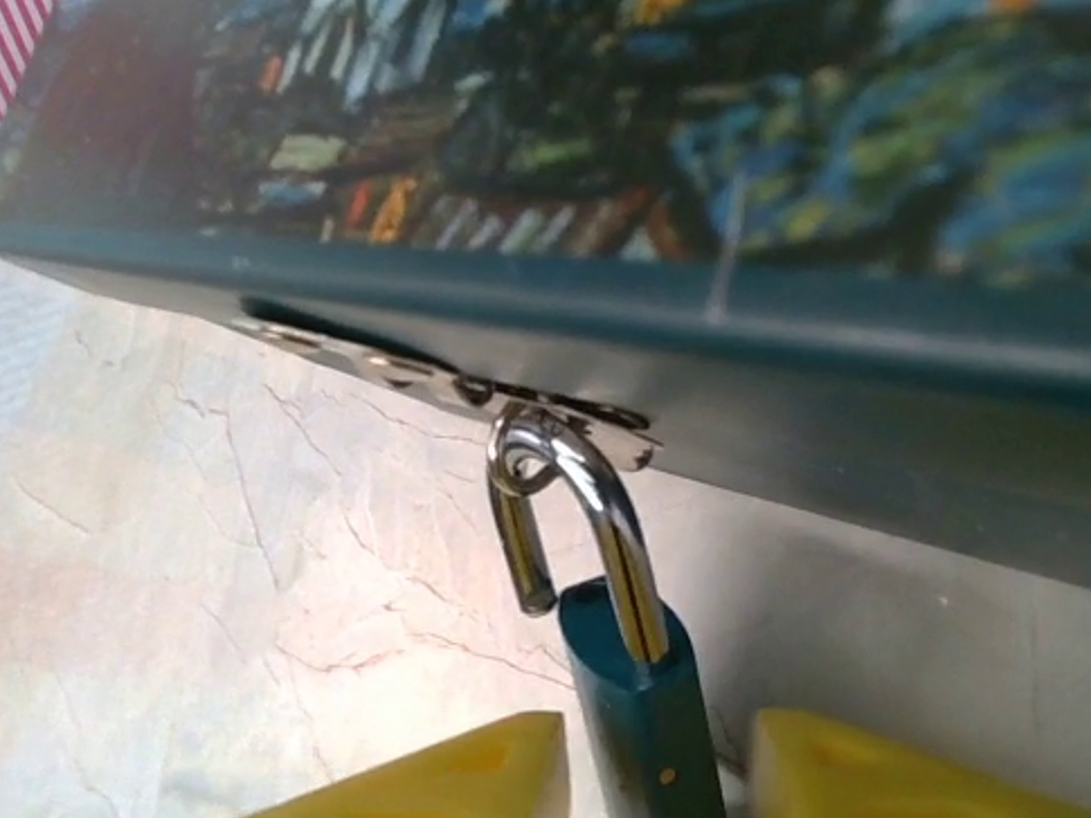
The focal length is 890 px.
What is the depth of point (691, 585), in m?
0.12
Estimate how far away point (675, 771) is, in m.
0.09
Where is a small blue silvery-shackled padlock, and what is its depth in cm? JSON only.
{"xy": [633, 657], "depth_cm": 8.4}
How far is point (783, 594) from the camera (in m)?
0.11
